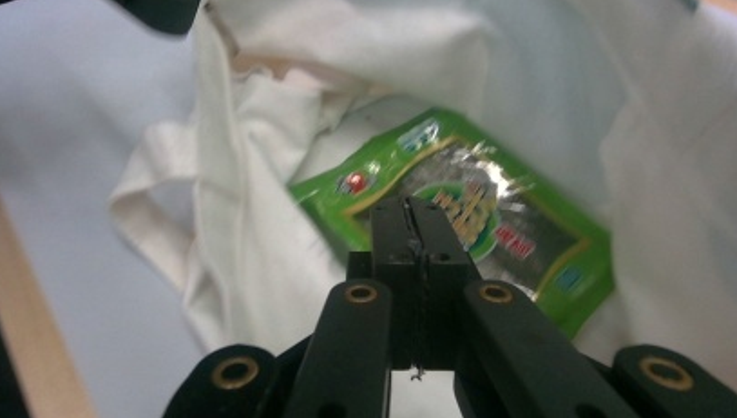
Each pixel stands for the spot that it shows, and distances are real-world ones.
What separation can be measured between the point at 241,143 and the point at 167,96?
14.0 centimetres

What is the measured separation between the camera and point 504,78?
7.56 inches

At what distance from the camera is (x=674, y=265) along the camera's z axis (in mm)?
163

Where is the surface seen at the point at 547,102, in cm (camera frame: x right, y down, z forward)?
(8.6, -5.1, 18.6)

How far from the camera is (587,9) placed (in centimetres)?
16.5

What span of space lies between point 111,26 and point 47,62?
0.191ft

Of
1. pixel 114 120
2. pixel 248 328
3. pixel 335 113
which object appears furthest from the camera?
pixel 114 120

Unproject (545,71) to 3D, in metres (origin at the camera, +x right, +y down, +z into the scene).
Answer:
(0.084, -0.065, 0.184)

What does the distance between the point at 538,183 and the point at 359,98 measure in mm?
122

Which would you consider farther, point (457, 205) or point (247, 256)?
point (457, 205)

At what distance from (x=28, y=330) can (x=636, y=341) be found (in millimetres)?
303

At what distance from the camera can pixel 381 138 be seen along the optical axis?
0.238m

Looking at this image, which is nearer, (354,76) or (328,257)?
(328,257)

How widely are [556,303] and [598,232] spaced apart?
0.045m

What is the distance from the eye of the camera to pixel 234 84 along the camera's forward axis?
0.241 metres

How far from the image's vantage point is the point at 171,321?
209 millimetres

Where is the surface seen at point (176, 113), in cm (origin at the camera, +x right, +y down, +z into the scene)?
(-14.0, -7.0, 28.6)

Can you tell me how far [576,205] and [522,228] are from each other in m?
0.031

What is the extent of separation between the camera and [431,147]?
227 mm

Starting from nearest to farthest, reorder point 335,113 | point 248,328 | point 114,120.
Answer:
point 248,328
point 335,113
point 114,120

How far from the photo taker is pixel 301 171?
0.810 feet

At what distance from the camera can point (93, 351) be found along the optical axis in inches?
7.97

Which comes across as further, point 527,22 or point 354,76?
point 354,76
